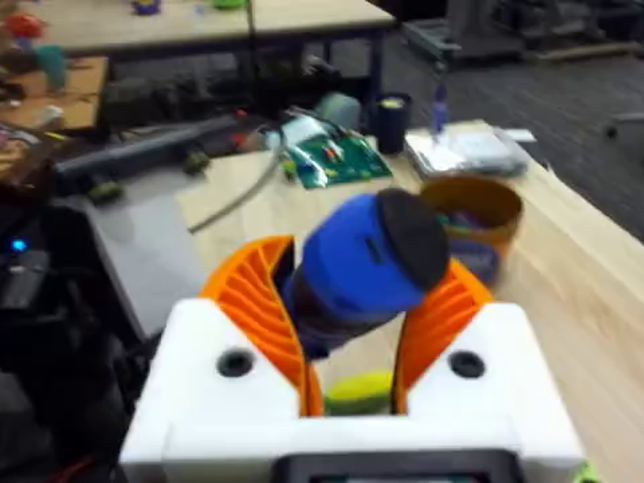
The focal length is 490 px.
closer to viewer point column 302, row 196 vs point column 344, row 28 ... point column 302, row 196
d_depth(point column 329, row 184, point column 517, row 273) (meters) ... 0.174
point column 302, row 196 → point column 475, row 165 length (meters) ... 0.304
